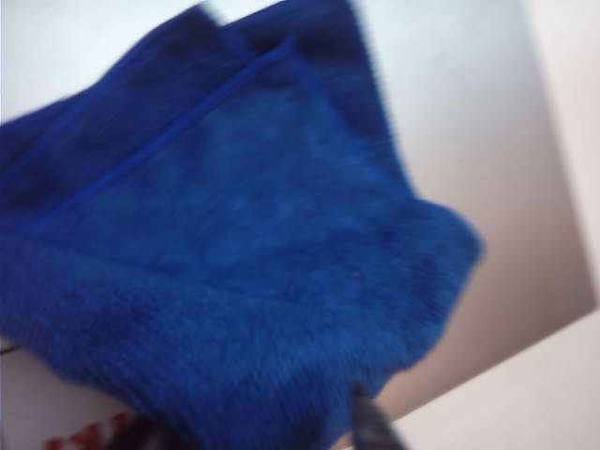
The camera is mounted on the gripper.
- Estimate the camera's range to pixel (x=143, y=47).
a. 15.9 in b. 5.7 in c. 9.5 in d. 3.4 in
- b.
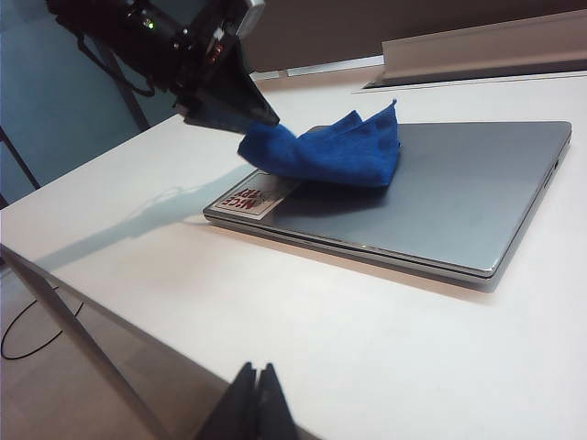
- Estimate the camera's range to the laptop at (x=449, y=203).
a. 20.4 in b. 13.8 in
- b.
